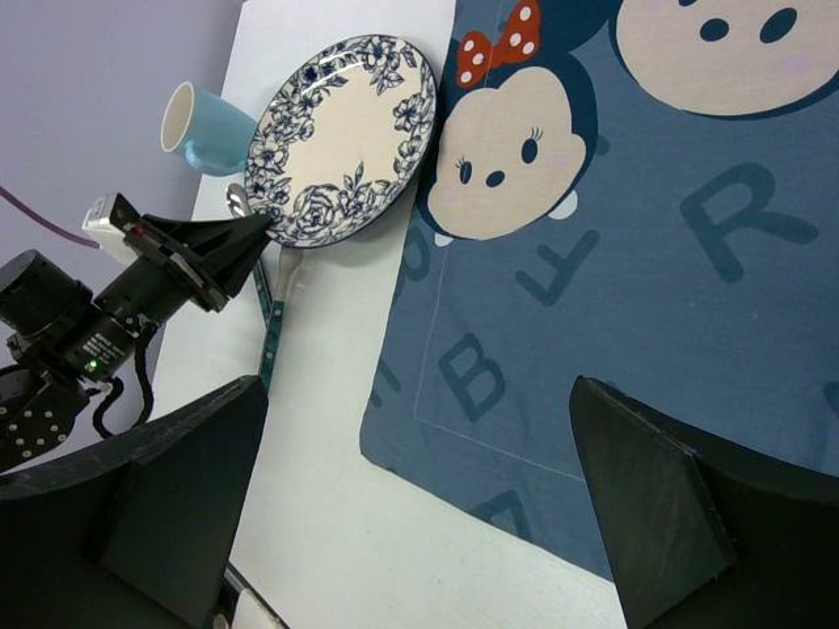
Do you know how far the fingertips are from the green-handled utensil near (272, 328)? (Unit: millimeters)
431

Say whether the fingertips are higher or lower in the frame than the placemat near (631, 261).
Lower.

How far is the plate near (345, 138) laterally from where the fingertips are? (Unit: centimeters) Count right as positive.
-7.2

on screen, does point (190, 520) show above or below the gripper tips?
Below.

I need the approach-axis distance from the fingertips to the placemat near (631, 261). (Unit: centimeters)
14.0

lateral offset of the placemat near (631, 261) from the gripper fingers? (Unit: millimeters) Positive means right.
126

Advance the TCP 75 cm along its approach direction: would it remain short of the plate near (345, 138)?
No.

